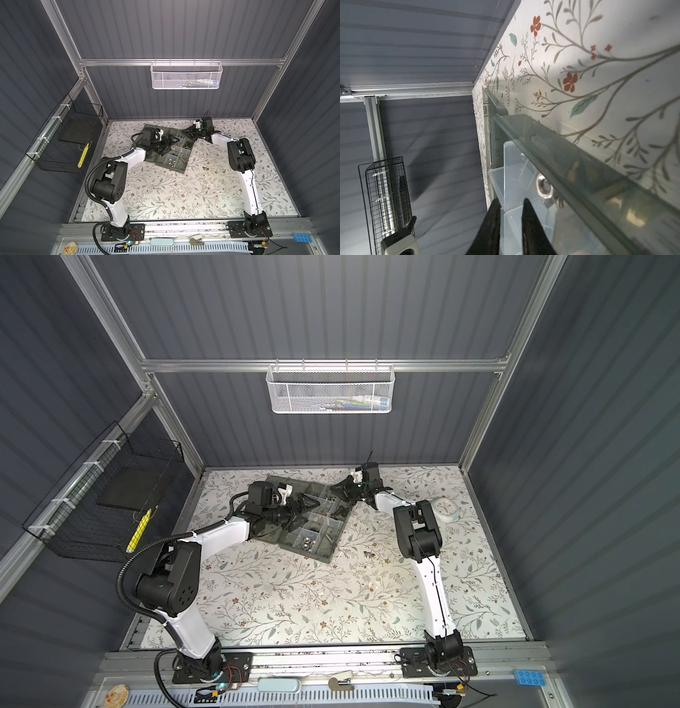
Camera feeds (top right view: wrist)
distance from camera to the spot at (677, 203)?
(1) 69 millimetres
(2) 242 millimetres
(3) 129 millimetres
(1) 69 millimetres
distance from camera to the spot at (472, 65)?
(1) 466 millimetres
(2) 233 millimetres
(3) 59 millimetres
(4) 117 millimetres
(1) 466 millimetres
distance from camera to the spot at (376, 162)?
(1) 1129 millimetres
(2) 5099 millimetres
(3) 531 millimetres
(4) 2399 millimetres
(3) 531 millimetres
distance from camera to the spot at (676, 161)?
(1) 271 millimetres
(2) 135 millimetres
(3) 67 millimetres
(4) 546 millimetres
(3) 67 millimetres
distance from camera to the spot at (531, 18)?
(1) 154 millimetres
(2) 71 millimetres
(1) 154 millimetres
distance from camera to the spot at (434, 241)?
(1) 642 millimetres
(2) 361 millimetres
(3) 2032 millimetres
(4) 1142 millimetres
(1) 642 millimetres
